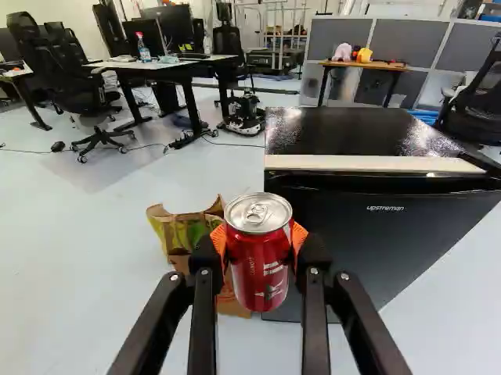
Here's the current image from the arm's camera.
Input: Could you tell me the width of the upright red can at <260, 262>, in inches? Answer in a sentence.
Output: In reality, the upright red can at <260, 262> is 1.9 inches wide.
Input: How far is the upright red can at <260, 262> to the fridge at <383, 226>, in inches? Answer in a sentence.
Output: The real-world distance between the upright red can at <260, 262> and the fridge at <383, 226> is approximately 14.4 inches.
